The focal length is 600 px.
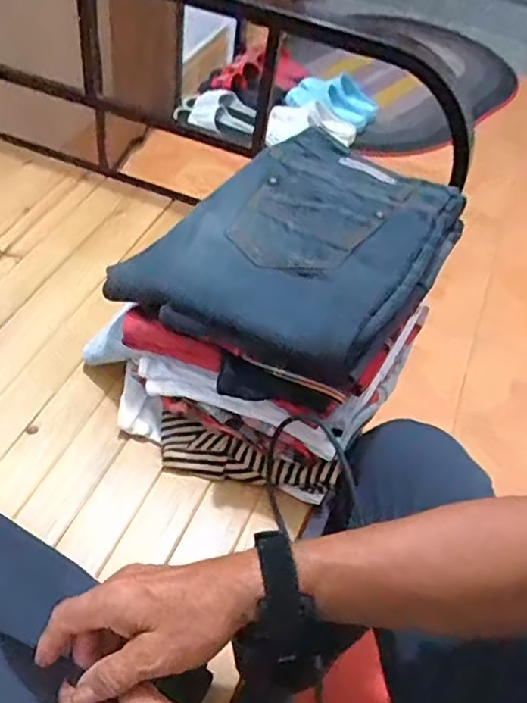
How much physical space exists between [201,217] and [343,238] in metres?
0.151

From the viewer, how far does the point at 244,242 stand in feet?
1.957

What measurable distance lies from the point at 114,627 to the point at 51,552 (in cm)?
16.0

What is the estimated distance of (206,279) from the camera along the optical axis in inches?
22.14

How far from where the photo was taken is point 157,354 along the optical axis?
57.7 cm

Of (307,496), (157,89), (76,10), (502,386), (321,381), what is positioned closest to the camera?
(321,381)

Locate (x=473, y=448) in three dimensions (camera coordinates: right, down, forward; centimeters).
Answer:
(43.8, 21.1, 127.7)

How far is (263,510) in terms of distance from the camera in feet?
1.861

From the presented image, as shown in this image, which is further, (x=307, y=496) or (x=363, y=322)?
(x=307, y=496)

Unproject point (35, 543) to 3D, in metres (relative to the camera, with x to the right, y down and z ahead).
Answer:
(-0.199, 0.168, 0.491)

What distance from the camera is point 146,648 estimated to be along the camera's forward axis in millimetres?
345

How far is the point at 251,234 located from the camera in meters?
0.605

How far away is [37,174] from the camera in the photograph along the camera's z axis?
914mm

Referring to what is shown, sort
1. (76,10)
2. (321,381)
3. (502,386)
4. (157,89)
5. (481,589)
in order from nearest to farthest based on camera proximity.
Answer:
(481,589) < (321,381) < (76,10) < (502,386) < (157,89)

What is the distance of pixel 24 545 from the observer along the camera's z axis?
1.603 feet

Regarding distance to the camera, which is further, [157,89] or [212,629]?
[157,89]

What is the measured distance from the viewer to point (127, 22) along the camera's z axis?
5.008 feet

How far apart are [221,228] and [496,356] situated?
0.984 meters

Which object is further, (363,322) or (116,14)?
(116,14)

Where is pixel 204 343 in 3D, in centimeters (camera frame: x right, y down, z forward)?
(-5.4, -0.5, 54.7)

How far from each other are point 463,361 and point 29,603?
3.773 feet

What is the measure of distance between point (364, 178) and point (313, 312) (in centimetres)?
23.4

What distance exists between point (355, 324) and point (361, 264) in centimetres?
8.0
